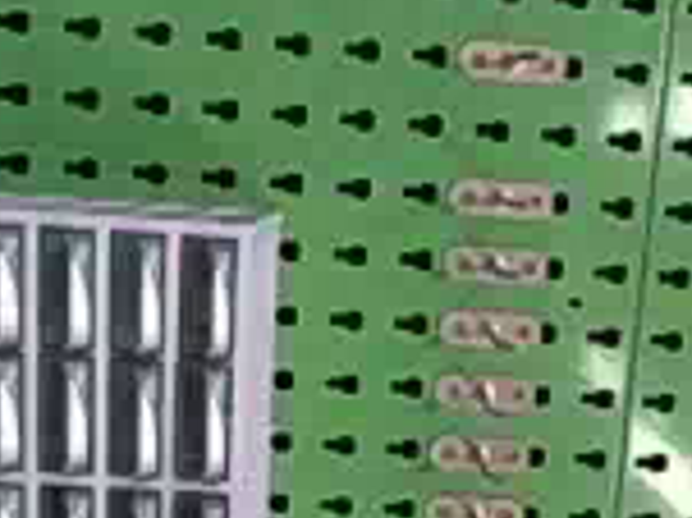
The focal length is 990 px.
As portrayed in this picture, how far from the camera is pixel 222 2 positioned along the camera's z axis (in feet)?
2.43

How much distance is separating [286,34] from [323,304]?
0.20 m

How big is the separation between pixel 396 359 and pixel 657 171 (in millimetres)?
244

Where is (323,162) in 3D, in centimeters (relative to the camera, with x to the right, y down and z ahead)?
(-1.5, -6.9, 74.7)

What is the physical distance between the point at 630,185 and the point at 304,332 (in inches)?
10.65

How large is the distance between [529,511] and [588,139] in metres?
0.30

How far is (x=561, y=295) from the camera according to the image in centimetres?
74.9

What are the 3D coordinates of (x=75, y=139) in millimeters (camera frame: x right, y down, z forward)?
(-193, -84, 755)

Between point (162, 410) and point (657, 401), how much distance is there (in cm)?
39.5

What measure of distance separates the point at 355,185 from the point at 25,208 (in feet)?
0.81

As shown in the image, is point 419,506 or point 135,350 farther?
point 419,506

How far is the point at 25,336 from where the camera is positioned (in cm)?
61.3

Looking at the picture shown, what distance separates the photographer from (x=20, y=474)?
626mm

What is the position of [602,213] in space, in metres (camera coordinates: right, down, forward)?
(0.195, -0.034, 0.740)

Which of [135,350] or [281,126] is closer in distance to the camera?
[135,350]

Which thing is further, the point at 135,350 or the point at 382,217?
the point at 382,217

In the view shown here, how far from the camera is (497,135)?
0.76 metres

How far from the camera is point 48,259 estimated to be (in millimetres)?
616

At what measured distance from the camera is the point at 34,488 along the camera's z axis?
2.053ft

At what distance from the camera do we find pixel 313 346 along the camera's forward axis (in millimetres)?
763

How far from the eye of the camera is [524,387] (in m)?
0.76
